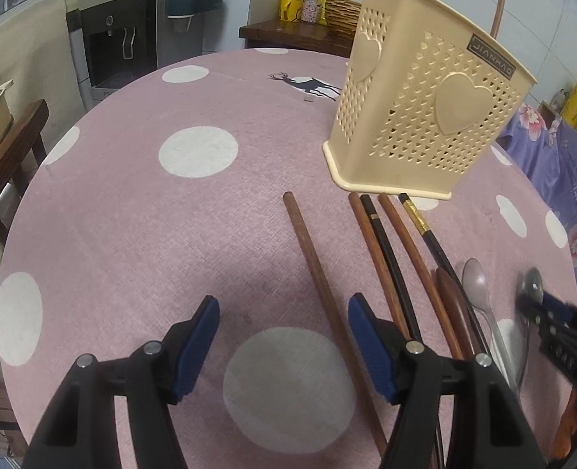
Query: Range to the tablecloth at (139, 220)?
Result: Roughly 14.6 centimetres from the viewpoint.
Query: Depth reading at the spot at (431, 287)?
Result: Estimated at 14.9 centimetres.
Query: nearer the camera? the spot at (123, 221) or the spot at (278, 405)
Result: Looks like the spot at (278, 405).
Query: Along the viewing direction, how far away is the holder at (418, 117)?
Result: 13.5 centimetres or so.
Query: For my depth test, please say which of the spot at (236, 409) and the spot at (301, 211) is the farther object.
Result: The spot at (301, 211) is further.
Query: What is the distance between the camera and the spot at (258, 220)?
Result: The spot at (258, 220) sits about 16.1 centimetres away.
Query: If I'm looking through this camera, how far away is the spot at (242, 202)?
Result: The depth is 16.8 centimetres.
